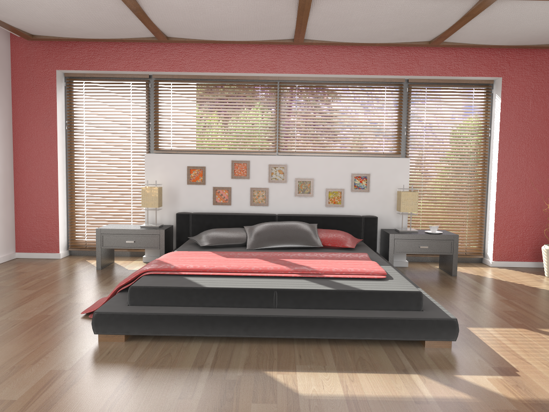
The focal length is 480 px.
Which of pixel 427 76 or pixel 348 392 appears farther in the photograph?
pixel 427 76

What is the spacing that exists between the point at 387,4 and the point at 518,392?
287 cm

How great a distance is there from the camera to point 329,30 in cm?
440

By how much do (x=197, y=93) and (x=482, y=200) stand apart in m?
3.51

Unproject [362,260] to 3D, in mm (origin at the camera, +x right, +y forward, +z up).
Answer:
(704, 3817, -437)

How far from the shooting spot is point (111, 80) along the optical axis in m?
5.41

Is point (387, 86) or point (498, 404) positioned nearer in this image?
point (498, 404)

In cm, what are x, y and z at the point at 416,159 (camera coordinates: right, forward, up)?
(164, 547, 53)

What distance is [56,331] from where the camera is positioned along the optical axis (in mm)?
3026

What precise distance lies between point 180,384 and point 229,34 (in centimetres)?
333

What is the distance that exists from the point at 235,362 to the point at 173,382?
0.38 metres

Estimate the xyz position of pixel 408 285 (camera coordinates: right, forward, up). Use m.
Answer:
(0.88, 3.13, -0.52)

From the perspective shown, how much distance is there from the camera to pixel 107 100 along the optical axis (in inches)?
216

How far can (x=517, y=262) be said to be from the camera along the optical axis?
5349 mm

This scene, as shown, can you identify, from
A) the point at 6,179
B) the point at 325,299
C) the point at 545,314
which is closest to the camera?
the point at 325,299

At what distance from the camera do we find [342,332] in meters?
2.83

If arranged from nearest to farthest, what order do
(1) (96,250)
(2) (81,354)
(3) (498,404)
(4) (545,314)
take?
(3) (498,404), (2) (81,354), (4) (545,314), (1) (96,250)

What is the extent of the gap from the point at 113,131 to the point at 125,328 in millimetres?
3271

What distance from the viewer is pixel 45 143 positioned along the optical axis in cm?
530

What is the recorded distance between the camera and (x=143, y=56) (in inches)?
205

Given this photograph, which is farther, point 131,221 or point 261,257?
point 131,221

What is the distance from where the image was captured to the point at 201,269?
131 inches

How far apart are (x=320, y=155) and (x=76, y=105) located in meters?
2.88
